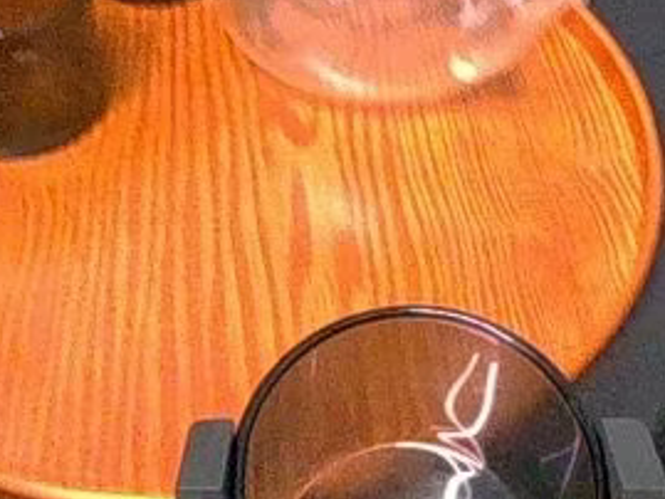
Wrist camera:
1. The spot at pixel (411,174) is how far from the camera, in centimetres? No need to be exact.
37 centimetres
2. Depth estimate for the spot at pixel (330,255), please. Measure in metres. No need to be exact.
0.34 metres
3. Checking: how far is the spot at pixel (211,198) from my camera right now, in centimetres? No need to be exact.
36 centimetres
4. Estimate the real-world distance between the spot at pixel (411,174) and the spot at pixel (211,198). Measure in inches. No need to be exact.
3 inches
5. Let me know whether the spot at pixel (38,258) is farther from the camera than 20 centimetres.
yep
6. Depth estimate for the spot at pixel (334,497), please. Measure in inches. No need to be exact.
8 inches
